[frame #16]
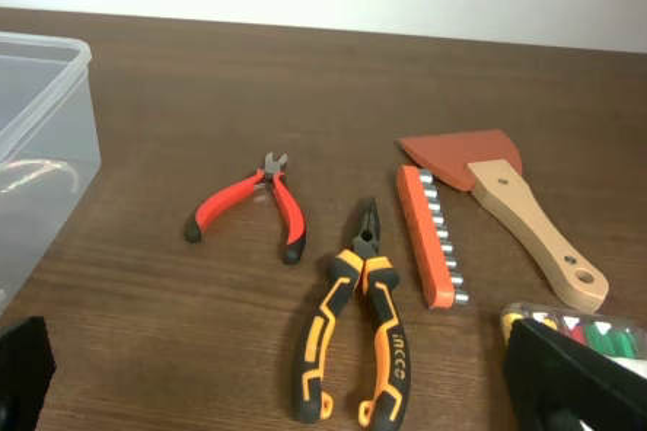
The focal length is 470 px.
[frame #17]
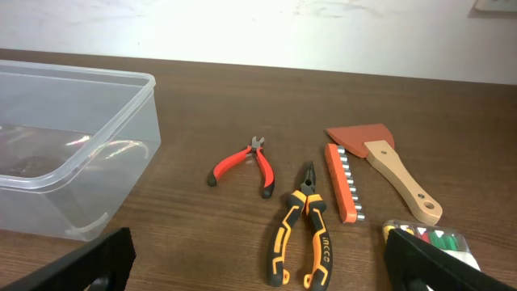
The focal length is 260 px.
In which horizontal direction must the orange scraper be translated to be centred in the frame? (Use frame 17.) left
